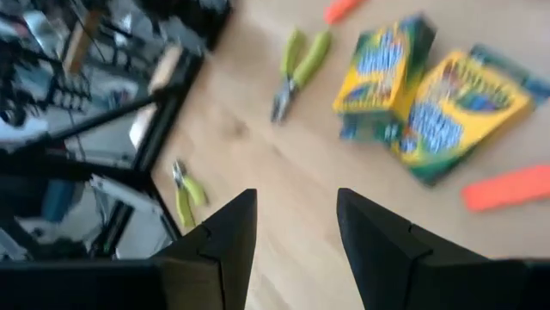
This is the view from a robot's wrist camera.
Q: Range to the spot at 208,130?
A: 19.8 in
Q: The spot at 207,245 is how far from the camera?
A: 2.5 in
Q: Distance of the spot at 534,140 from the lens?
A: 8.4 in
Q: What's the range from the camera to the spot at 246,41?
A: 18.8 in
